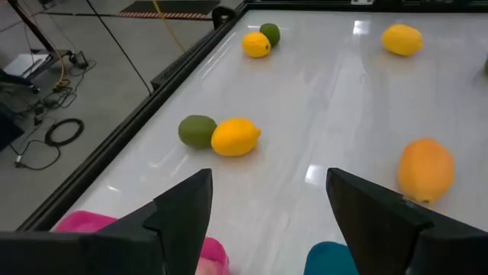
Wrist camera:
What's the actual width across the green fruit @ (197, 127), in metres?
0.05 metres
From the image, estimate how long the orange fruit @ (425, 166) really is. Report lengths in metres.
0.07 metres
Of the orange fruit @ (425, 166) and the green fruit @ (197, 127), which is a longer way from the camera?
the green fruit
